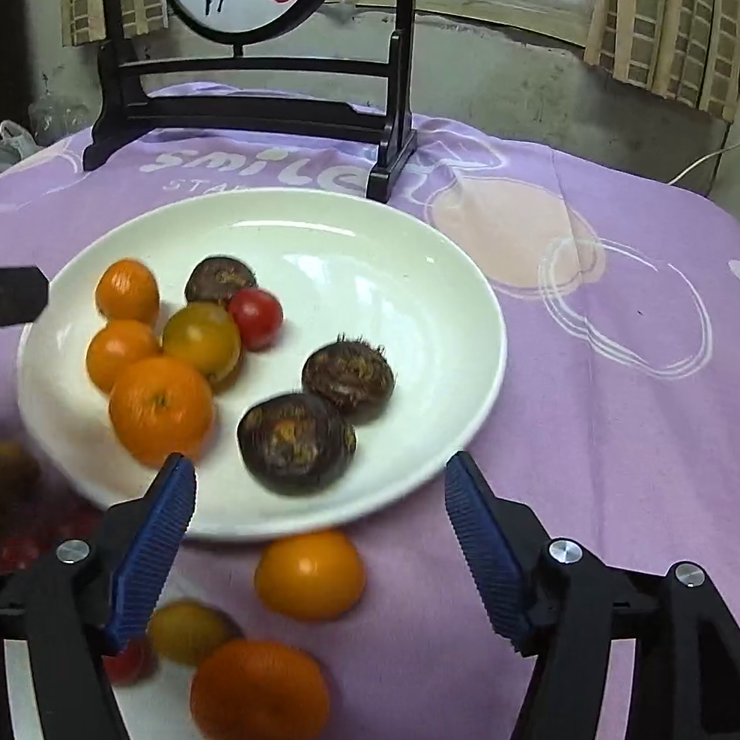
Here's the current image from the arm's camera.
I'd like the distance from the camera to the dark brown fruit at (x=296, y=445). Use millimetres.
171 millimetres

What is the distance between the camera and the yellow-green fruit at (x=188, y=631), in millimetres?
128 millimetres

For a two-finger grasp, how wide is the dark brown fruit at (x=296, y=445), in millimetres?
41 millimetres

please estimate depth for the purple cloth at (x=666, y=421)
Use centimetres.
20.4 centimetres

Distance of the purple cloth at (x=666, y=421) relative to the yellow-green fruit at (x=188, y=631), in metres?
0.256 metres

